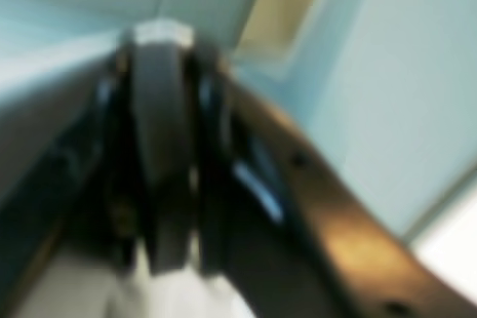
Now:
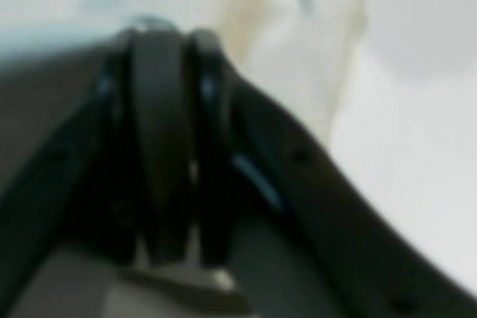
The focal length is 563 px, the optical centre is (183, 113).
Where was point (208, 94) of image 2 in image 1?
on the gripper
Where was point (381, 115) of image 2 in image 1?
out of view
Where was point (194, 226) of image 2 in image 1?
on the gripper
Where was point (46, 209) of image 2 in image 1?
on the gripper
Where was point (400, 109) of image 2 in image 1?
out of view
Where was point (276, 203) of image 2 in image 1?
on the gripper
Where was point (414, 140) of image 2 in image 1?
out of view
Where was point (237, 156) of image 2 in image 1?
on the gripper
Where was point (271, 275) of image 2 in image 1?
on the gripper
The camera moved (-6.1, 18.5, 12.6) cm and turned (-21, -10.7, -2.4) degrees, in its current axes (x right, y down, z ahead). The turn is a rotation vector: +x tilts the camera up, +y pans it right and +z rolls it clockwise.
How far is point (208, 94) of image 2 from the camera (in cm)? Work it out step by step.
In image 1: it moves with the camera, so can't triangulate
Depth by eye ≈ 9.9 cm
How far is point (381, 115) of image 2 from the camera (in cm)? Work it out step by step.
In image 1: out of view, so can't triangulate
Depth by eye ≈ 24.0 cm
